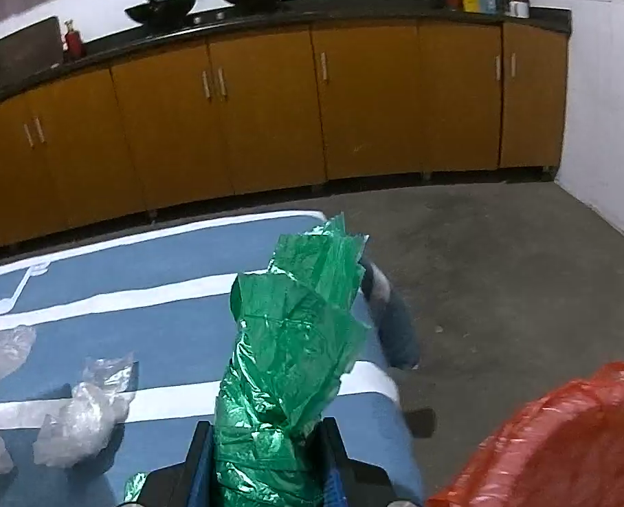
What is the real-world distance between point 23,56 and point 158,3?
2.850 feet

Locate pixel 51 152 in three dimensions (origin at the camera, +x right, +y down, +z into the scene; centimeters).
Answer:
(-103.9, -45.9, 147.1)

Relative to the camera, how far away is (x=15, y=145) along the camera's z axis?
4.645 ft

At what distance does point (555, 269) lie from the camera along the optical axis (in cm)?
123.3

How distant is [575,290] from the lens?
113.0 cm

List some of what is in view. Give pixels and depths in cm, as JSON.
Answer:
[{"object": "crumpled green plastic bag", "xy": [289, 369], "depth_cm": 10.4}]

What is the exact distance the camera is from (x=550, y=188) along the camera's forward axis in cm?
180.0

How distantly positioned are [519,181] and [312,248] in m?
2.02

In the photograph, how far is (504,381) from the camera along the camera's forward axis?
0.87 meters

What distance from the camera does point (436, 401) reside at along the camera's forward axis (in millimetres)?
842

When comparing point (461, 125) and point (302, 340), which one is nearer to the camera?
point (302, 340)

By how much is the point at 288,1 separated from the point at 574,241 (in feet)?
5.32

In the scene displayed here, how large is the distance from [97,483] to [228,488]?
0.17 m

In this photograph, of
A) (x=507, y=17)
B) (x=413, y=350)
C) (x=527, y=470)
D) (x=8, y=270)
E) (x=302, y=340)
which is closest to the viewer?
(x=302, y=340)

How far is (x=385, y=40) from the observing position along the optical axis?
1.47 m

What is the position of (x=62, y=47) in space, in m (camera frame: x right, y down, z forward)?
(-1.185, -1.099, 1.686)

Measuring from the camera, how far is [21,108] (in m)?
1.35

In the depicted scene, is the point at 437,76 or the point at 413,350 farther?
the point at 437,76
